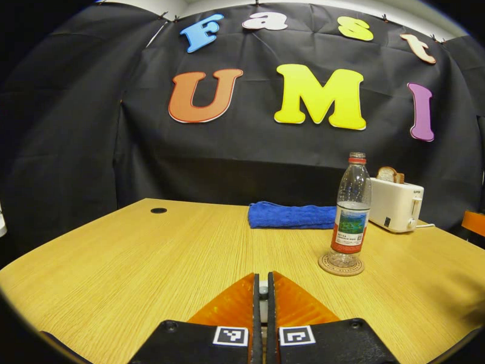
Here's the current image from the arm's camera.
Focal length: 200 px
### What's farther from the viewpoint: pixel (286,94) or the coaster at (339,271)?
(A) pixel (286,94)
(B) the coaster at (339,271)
A

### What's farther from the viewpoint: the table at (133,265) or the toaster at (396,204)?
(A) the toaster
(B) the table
A

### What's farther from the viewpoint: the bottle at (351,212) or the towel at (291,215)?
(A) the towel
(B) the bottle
A

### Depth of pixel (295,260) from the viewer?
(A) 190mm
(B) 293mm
B

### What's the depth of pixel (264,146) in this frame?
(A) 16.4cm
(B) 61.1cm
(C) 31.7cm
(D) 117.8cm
B

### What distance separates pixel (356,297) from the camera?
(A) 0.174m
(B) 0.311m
A

